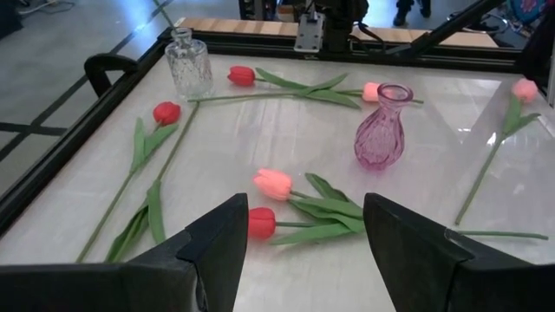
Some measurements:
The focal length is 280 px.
(1) Which way must the stem seen at (x=501, y=138) move to reach the pink vase seen at (x=380, y=134), left or right?
Solution: Left.
(2) Would the fingers be to the right of the leaf seen at (x=153, y=193) in this picture? Return a boolean.
Solution: True
(3) What vertical direction in the picture is the leaf seen at (x=153, y=193) from the pink vase seen at (x=380, y=134), up or down?
Solution: Down.
(4) With respect to the pink vase seen at (x=380, y=134), is the red tulip seen at (x=166, y=113) on the right or the left as seen in the photo?
Solution: Left.
(5) In the image, going from the leaf seen at (x=153, y=193) to the red tulip seen at (x=166, y=113), is the direction up or down?
Solution: Up.
(6) in the photo, does the leaf seen at (x=153, y=193) have to go down or up to get to the stem seen at (x=501, y=138)?
Solution: Up.
(7) Would the gripper's fingertips be short of the leaf seen at (x=153, y=193) after a 10 cm push forward? Return a boolean.
Solution: True
(8) Would the fingertips end up beyond the pink vase seen at (x=380, y=134) if the gripper moved forward exactly 10 cm? Return a boolean.
Solution: False
